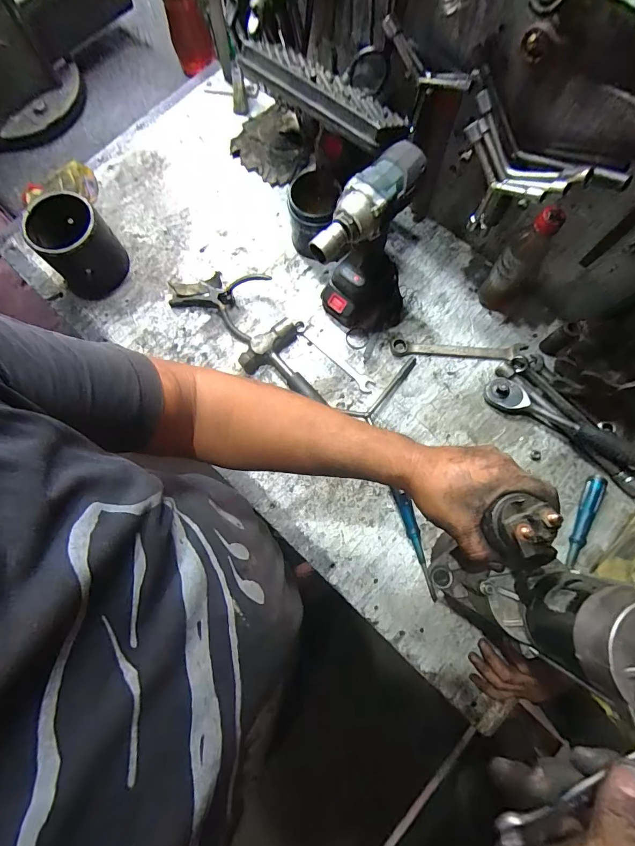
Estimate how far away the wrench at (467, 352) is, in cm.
66.5
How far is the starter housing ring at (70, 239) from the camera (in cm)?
64.6
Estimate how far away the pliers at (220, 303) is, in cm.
67.3
